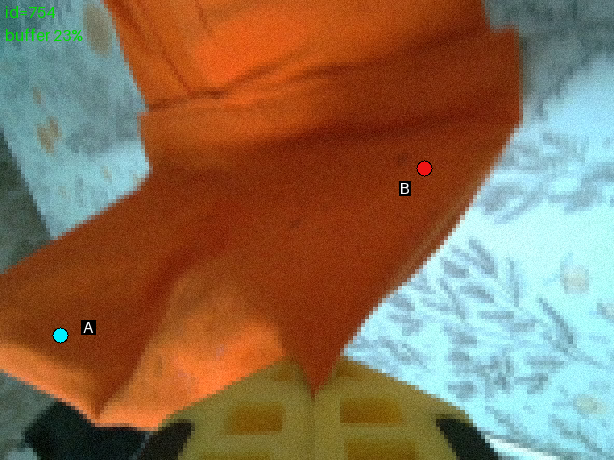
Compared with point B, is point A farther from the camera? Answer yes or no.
Yes
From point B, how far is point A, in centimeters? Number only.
18.6
